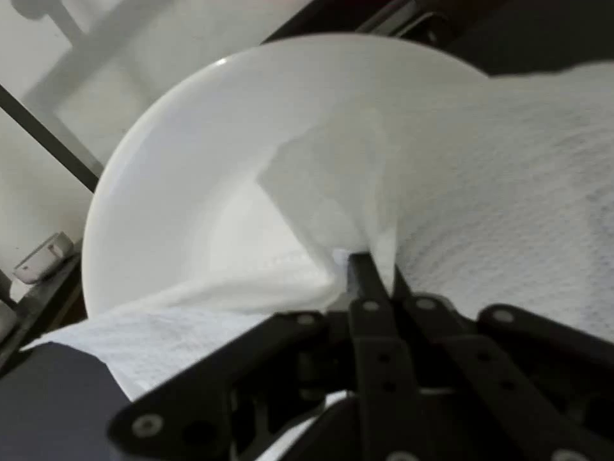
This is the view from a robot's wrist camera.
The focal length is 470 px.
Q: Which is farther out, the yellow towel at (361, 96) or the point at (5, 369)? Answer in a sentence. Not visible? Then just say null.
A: null
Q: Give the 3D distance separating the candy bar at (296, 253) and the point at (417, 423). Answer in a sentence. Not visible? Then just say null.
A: null
Q: From where this photo was taken, how far away is the point at (409, 293)? Answer in a sentence.
A: The camera is 0.139 m from the point at (409, 293).
Q: Please verify whether the lens is less than 0.2 m from the point at (129, 47).
A: no
Q: I'd like the distance from the camera to the towel at (526, 212). Tell me briefly. Not visible? Then just say null.
A: Estimated at 0.167 m.
